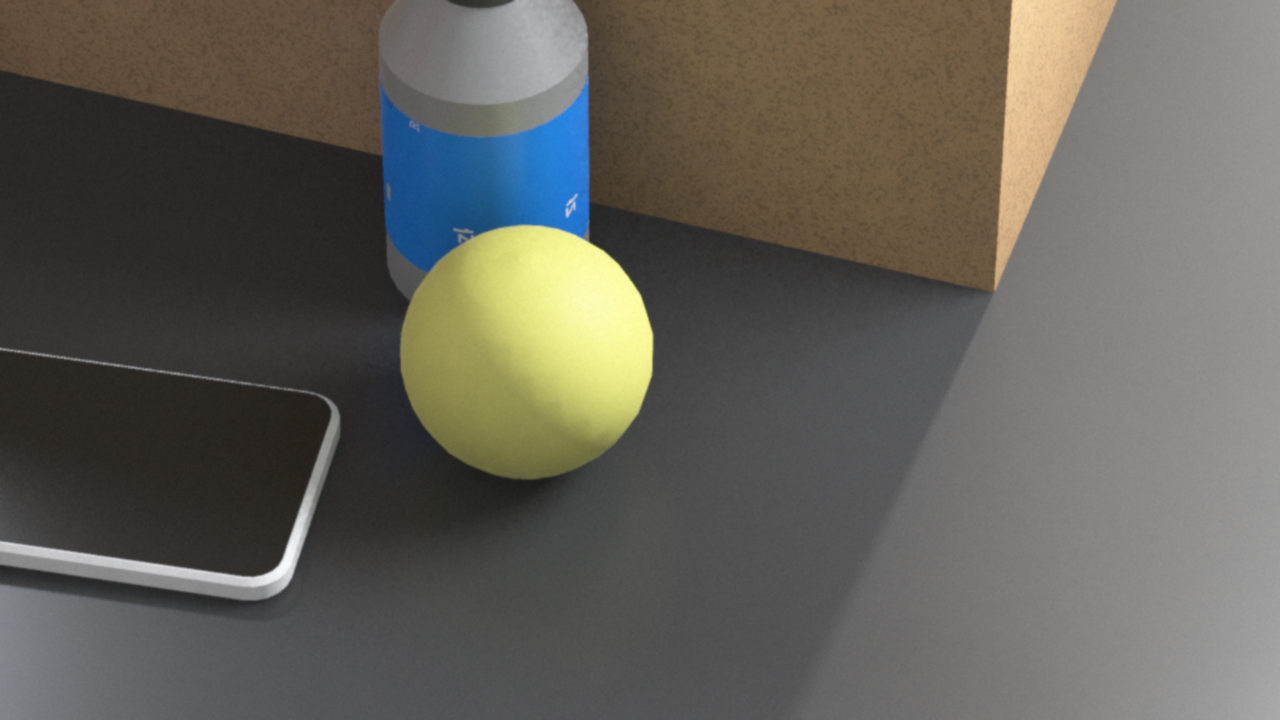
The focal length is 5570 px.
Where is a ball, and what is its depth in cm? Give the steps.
Pixel: (526, 352)
Opposite edges: (526, 226), (526, 478)
Span in the image = 478 - 226 = 252 px
Physical span ~ 6.6 cm
Distance = focal length * physical span / span in the image = 5570 * 6.6 / 252 = 145.9 cm
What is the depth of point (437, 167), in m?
1.489
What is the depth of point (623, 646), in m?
1.438
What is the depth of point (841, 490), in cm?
147.9
